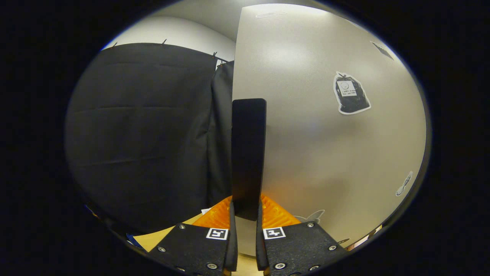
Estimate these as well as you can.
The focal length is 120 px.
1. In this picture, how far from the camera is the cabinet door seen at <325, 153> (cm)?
11.2 cm
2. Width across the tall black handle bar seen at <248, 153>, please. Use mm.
32 mm
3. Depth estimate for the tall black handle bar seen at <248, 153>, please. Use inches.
4.4 in
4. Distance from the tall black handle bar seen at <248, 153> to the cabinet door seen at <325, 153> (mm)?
84 mm
